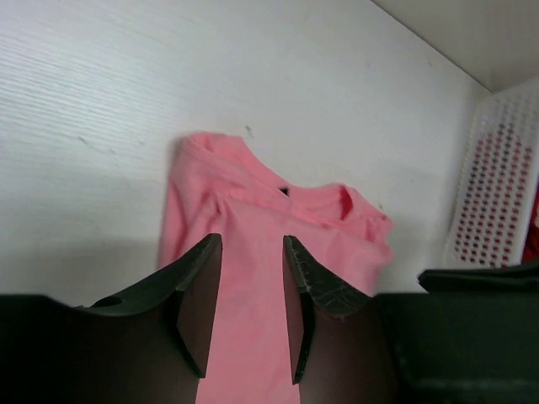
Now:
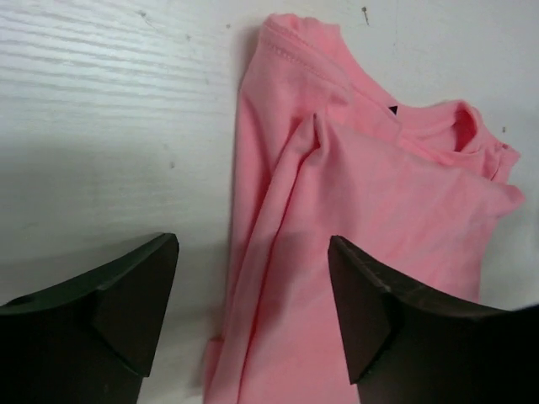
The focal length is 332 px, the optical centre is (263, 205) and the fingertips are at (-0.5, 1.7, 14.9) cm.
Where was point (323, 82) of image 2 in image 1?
[223, 174]
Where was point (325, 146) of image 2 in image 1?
[223, 213]
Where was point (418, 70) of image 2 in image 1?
[298, 164]
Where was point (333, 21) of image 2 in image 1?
[234, 134]
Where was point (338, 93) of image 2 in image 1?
[235, 181]
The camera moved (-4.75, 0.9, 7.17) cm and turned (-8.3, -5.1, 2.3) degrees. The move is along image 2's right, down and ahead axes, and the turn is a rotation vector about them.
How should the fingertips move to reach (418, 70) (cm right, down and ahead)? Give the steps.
In image 1: (298, 164)
Lens distortion: small
Corrected for the turn = (298, 164) rotated by (8.3, 5.1, -2.3) degrees = (327, 111)
Shift in x = 327 - 418 = -91 px
Pixels from centre = 327 - 263 = 64 px
Depth = (focal length · move right - pixels from centre · move ahead) / shift = (332 · (-4.75) - 64 · 7.17) / (-91) = (-1577 - 458.88) / (-91) = -2035.88 / (-91) = 22.4 cm
Right of the camera ≈ 10.6 cm
Down from the camera ≈ -9.2 cm
Offset = (right, down, depth) - fingertips = (10.6, -9.2, 22.4) - (-0.5, 1.7, 14.9) = (11.1, -10.9, 7.5) cm
Is that point where the fingertips would close? no
